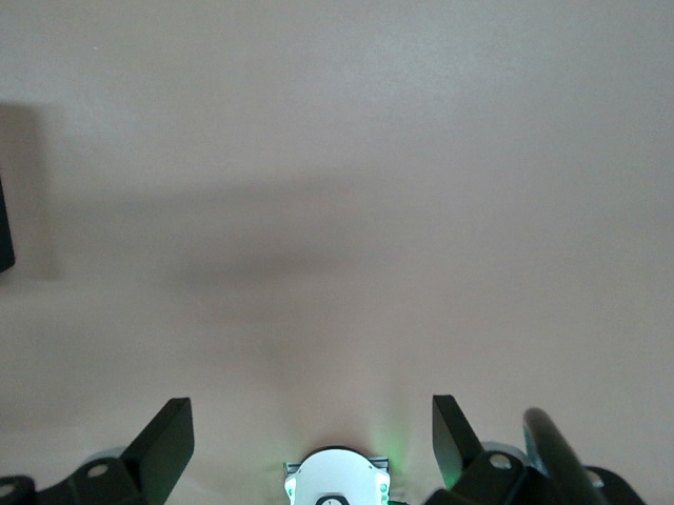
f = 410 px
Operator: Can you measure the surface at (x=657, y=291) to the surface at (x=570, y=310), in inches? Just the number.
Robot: 5.1
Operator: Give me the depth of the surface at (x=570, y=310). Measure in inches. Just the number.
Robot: 24.3
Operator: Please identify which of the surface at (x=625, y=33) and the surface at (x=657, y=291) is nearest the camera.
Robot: surface at (x=625, y=33)
